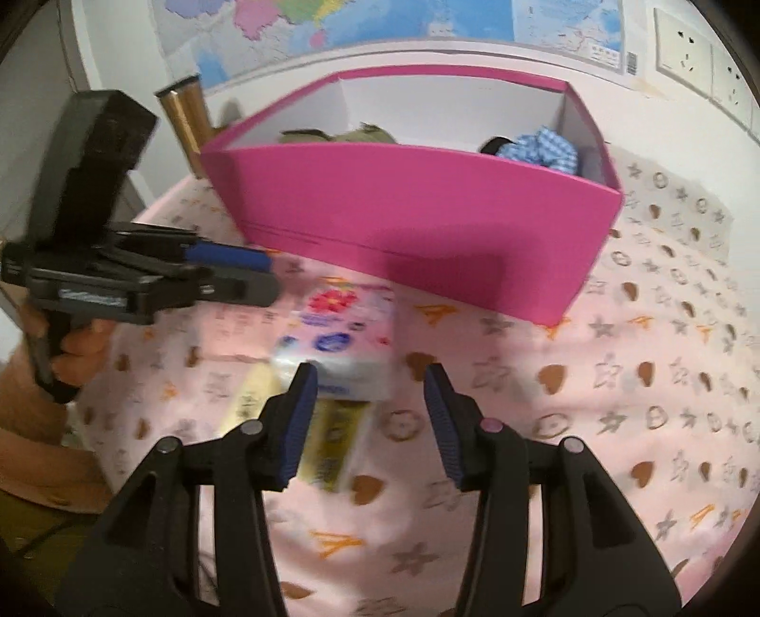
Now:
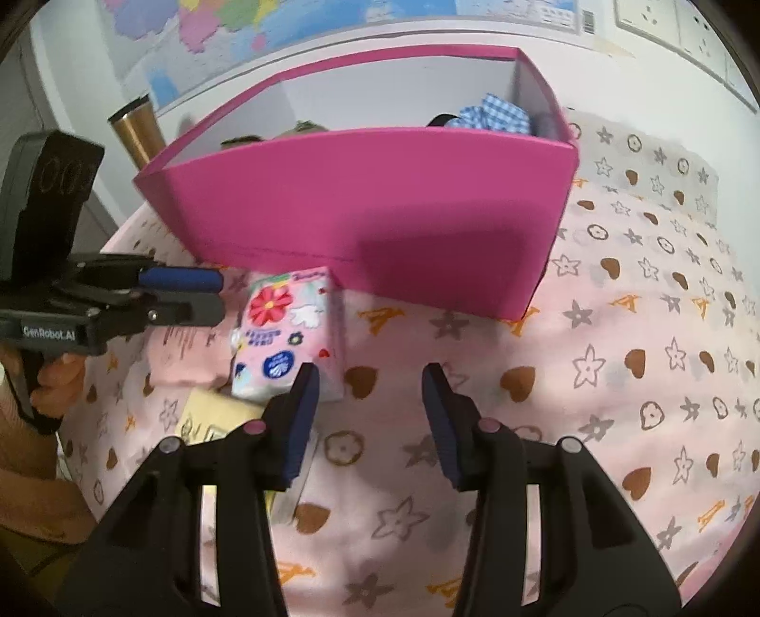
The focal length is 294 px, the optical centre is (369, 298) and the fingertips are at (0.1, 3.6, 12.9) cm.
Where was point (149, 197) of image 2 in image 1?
[210, 174]
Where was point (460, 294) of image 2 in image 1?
[505, 300]
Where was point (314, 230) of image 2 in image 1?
[371, 229]
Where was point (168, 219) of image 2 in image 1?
[226, 198]
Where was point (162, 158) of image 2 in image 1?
[222, 138]
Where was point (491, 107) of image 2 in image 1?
[545, 139]
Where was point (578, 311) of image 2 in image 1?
[601, 324]
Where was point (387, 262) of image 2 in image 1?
[442, 267]
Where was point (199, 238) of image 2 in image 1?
[253, 220]
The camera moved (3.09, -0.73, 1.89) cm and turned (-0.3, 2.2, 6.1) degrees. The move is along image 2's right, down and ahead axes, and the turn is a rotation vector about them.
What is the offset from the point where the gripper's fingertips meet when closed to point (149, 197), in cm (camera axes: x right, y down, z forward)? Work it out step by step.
Same point in image 1: (210, 174)
Lens distortion: too large to triangulate
Depth: about 17.8 cm
Right of the camera: about -17.9 cm
Down from the camera: about -8.2 cm
Offset = (right, down, depth) - fingertips = (-17.9, -8.2, 17.8) - (0.1, 3.6, 12.9) = (-18.0, -11.8, 4.9) cm
Is that point where the fingertips would close? no
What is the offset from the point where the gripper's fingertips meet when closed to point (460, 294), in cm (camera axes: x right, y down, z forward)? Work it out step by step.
Same point in image 1: (505, 300)
Lens distortion: too large to triangulate
Depth: about 14.7 cm
Right of the camera: about 4.7 cm
Down from the camera: about -0.2 cm
Offset = (right, down, depth) - fingertips = (4.7, -0.2, 14.7) - (0.1, 3.6, 12.9) = (4.6, -3.8, 1.8) cm
Is that point where the fingertips would close? no
